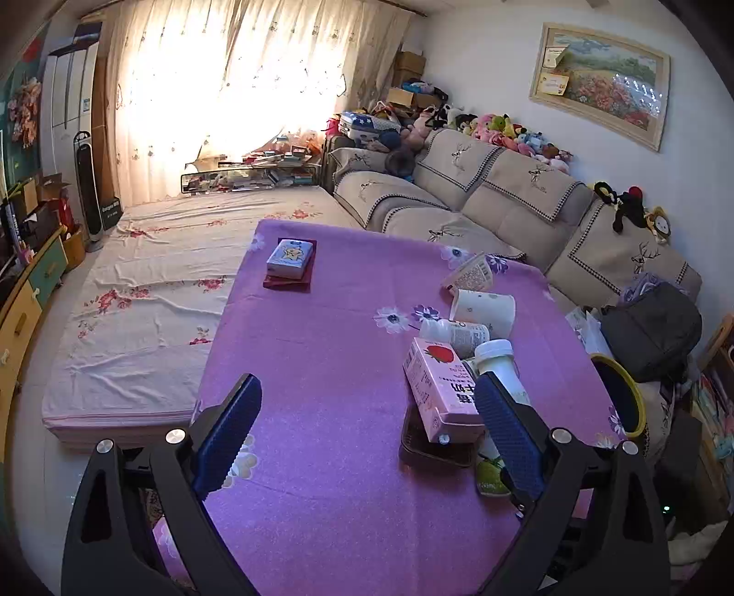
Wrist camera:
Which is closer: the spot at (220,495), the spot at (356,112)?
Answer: The spot at (220,495).
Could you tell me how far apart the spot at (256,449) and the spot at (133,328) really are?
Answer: 105.9 cm.
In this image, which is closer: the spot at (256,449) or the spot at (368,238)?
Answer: The spot at (256,449).
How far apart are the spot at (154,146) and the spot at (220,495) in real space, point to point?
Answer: 282.8 cm.
